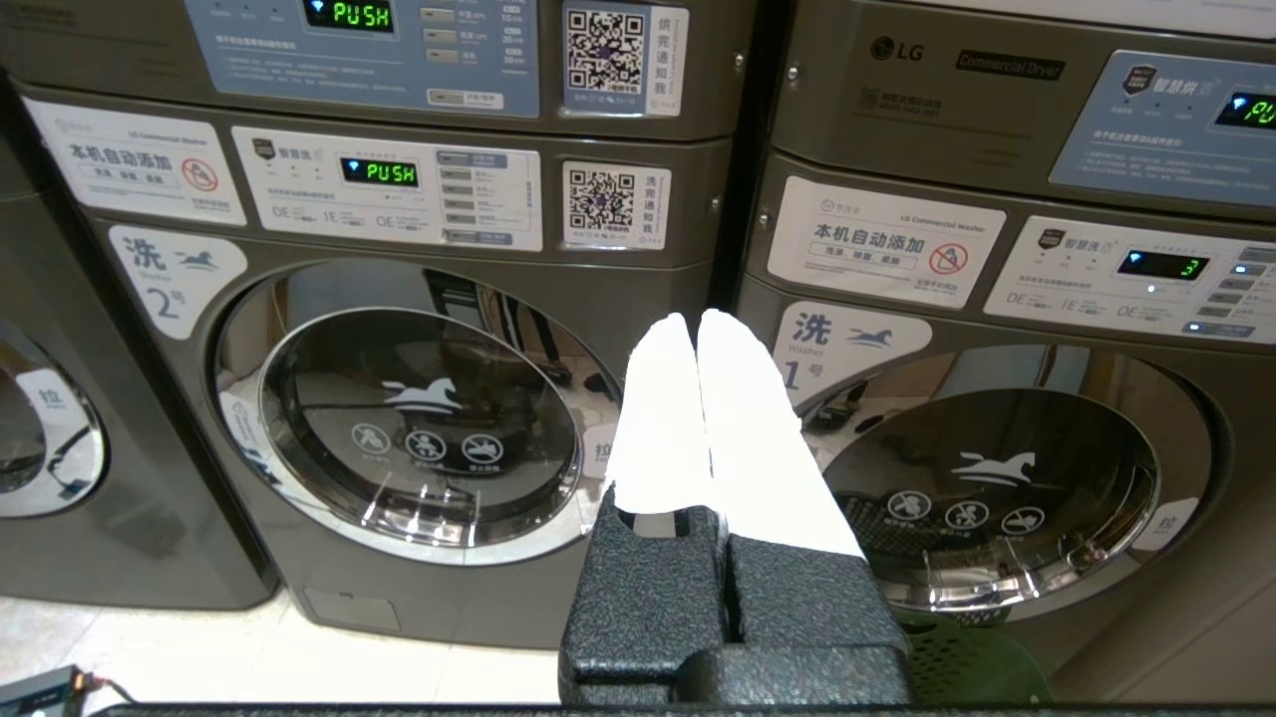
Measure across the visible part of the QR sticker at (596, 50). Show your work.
Actual size ≈ 6.1 cm
Opposite edges: (567, 49), (643, 54)
Size in pixels = √((643 - 567)² + (54 - 49)²) = 76 px
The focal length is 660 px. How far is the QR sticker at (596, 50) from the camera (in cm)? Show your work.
Depth = focal length × actual size / size in pixels = 660 × 6.1 / 76 = 53.0 cm
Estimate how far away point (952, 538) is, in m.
0.879
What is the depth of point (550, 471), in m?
0.895
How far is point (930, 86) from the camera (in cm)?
50.6
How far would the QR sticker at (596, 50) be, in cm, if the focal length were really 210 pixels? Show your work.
Depth = focal length × actual size / size in pixels = 210 × 6.1 / 76 = 16.9 cm
